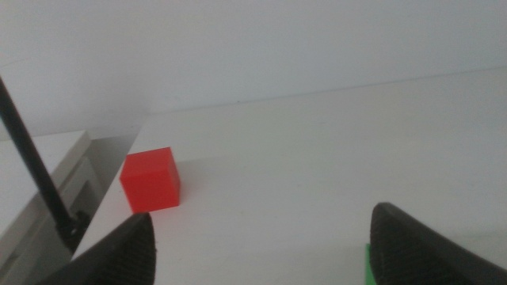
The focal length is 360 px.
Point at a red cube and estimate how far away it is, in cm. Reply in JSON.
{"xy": [151, 180], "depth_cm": 39.9}
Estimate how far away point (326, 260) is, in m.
0.327
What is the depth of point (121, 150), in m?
0.720
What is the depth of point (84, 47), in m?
0.614
